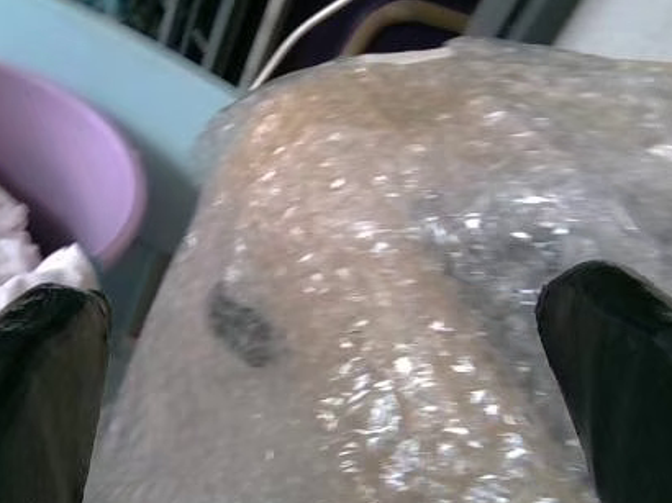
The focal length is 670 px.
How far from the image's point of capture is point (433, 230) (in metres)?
0.16

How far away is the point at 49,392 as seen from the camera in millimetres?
74

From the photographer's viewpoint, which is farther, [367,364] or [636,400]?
[367,364]

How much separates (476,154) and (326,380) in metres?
0.07

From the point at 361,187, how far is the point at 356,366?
47 mm

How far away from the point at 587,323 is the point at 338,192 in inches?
3.78

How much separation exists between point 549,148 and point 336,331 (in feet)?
0.22

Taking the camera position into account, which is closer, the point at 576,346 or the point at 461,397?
the point at 576,346

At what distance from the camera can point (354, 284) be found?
161 mm

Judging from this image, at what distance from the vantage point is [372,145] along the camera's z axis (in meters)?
0.18

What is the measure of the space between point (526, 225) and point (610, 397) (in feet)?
0.15

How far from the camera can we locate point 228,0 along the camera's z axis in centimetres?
117.9

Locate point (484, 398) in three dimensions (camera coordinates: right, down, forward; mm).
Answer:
(29, 30, 135)

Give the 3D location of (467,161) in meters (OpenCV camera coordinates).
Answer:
(0.032, -0.022, 0.166)

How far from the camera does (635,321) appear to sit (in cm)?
8.0

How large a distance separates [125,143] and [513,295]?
0.48 metres

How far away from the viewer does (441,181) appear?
0.17 m

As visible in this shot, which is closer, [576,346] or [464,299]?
[576,346]

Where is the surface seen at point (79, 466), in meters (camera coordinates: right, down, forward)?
(-0.036, 0.030, 0.091)

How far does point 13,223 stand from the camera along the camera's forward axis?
0.56 m

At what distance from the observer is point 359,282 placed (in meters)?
0.16
